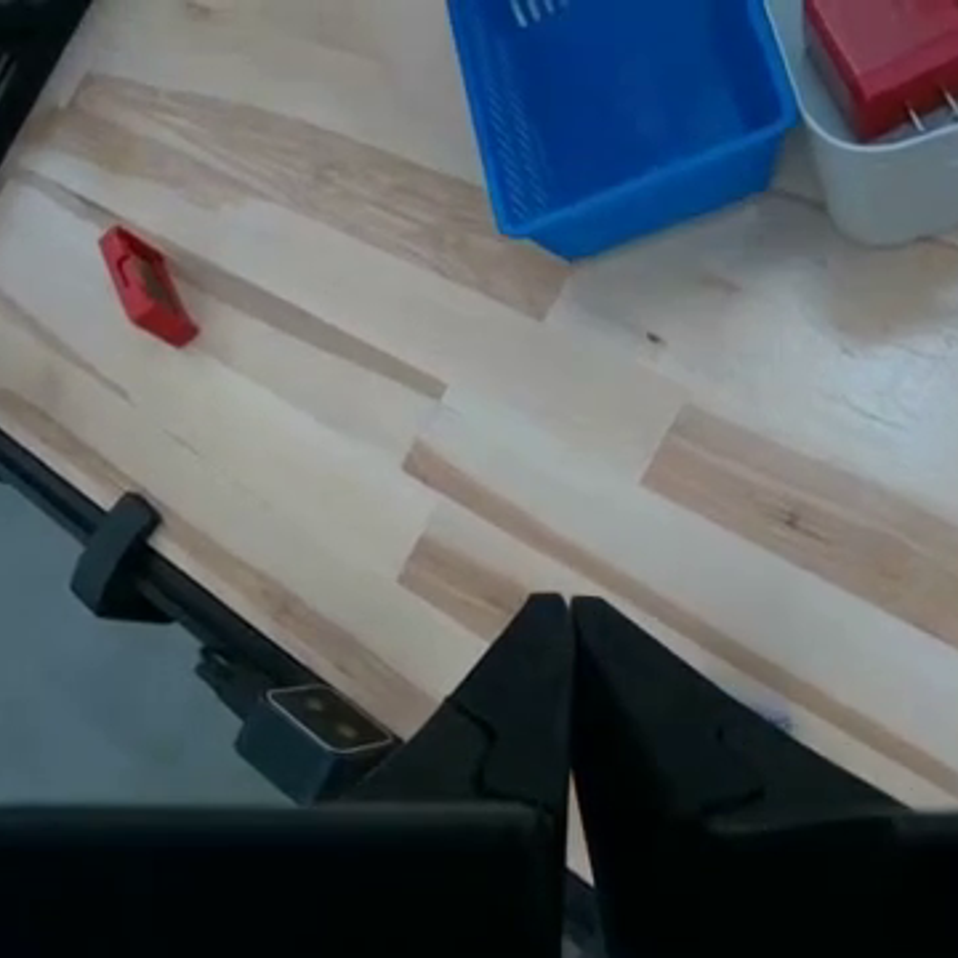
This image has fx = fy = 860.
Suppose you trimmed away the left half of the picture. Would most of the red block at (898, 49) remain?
Yes

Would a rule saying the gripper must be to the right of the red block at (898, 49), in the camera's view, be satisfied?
No

